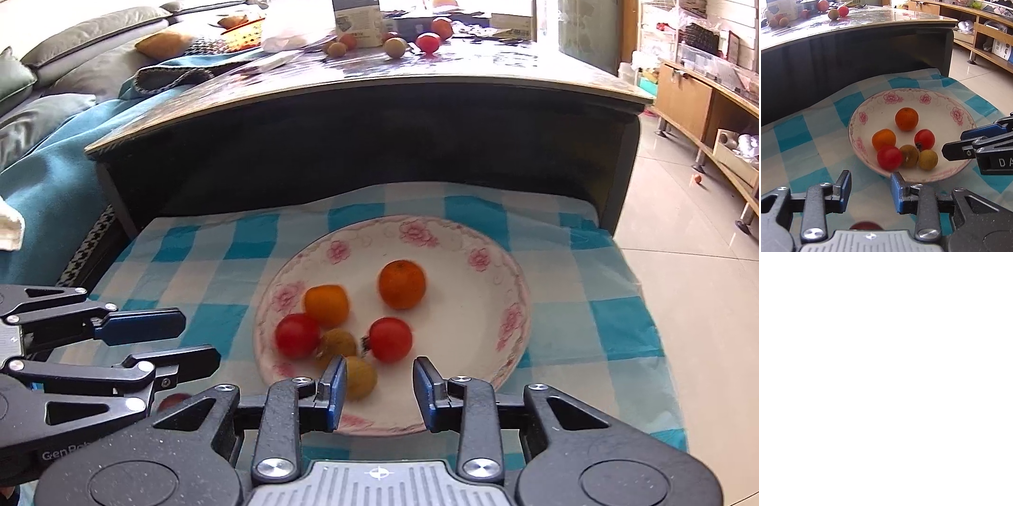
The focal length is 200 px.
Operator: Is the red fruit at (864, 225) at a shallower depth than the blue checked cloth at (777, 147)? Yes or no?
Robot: yes
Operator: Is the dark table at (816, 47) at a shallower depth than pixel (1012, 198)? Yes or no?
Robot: no
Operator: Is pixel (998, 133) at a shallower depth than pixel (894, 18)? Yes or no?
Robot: yes
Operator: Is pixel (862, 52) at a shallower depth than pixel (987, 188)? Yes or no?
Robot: no
